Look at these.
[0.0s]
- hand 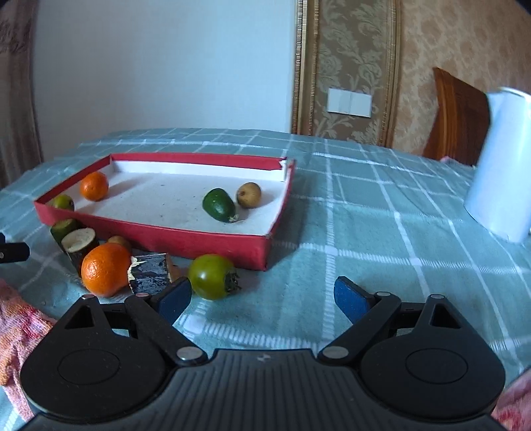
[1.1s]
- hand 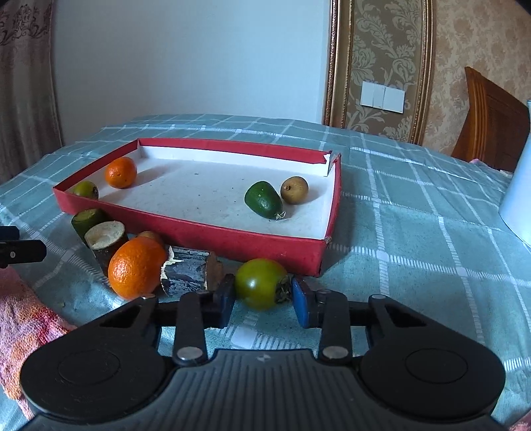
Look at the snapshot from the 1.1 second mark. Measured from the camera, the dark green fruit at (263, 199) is 22.9cm away.
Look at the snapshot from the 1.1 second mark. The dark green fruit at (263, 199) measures 2.8cm across.
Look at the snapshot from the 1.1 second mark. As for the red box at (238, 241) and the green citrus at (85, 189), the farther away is the green citrus.
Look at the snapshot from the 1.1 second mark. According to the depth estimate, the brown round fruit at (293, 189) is 25.0cm from the camera.
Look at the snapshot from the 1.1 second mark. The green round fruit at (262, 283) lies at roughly 13.7cm from the camera.
